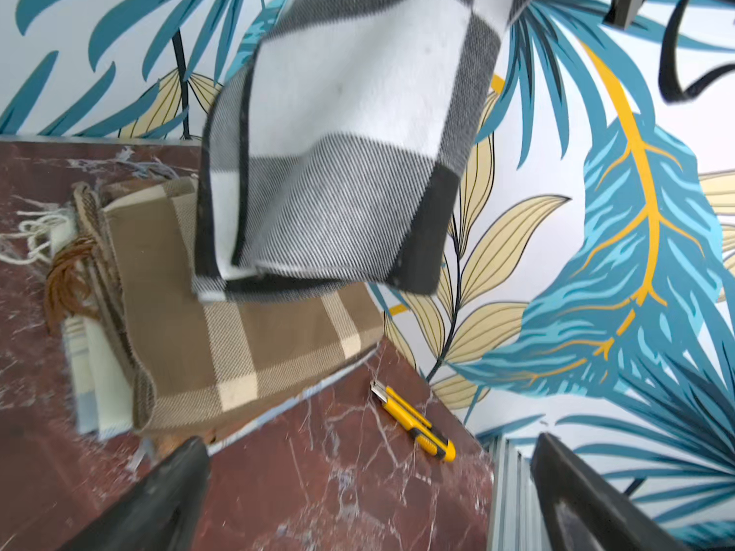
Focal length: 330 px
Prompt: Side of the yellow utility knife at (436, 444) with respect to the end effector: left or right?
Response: right

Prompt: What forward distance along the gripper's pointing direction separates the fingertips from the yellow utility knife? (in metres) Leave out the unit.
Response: 0.243

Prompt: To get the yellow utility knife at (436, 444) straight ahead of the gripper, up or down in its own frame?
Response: down

